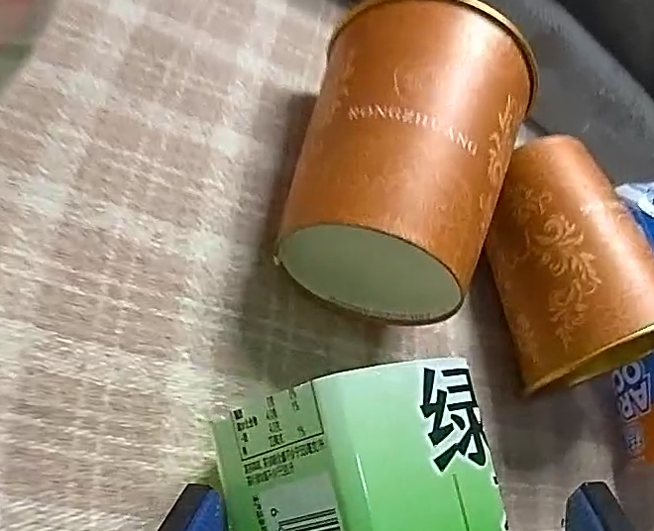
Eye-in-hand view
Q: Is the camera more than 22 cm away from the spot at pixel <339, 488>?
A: no
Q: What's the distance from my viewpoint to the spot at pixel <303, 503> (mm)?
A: 105 mm
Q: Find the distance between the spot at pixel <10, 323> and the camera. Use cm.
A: 12.6 cm
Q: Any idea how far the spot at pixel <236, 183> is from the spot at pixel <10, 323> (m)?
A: 0.080 m
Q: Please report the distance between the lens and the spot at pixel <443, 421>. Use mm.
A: 110 mm
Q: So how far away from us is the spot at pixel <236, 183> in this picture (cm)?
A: 18.1 cm
